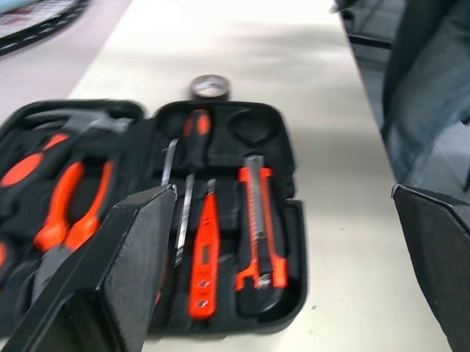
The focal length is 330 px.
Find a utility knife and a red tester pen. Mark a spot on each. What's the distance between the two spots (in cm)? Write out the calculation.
Utility knife: pixel (260, 230), depth ≈ 26.8 cm
Red tester pen: pixel (202, 254), depth ≈ 25.0 cm
Gap across the image ≈ 4.6 cm
Depth gap = 26.8 - 25.0 = 1.8 cm
Total distance = sqrt(gap across the image^2 + depth gap^2) = sqrt(4.6^2 + 1.8^2) = 4.9 cm
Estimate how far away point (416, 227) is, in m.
0.09
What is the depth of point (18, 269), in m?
0.23
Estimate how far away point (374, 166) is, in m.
0.35
